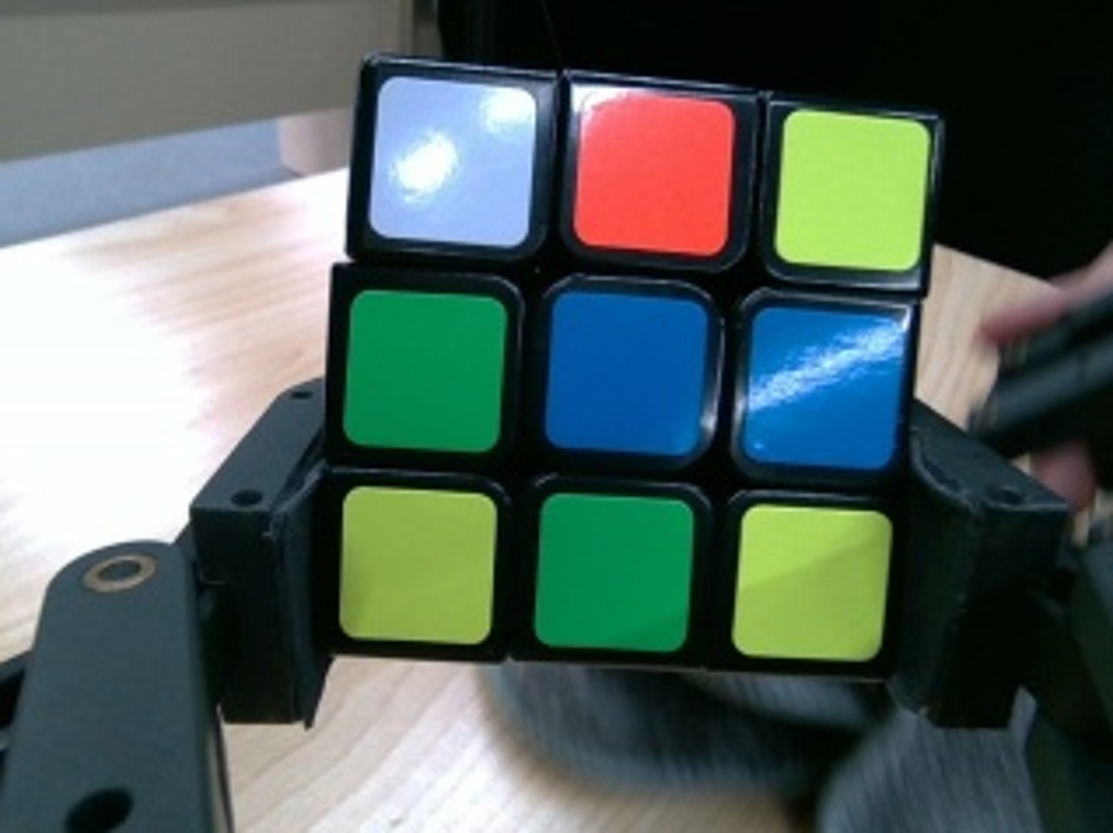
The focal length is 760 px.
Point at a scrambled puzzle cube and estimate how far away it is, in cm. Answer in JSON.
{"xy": [628, 288], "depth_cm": 8.2}
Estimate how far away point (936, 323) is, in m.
0.416
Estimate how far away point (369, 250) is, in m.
0.082
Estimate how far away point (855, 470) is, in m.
0.083
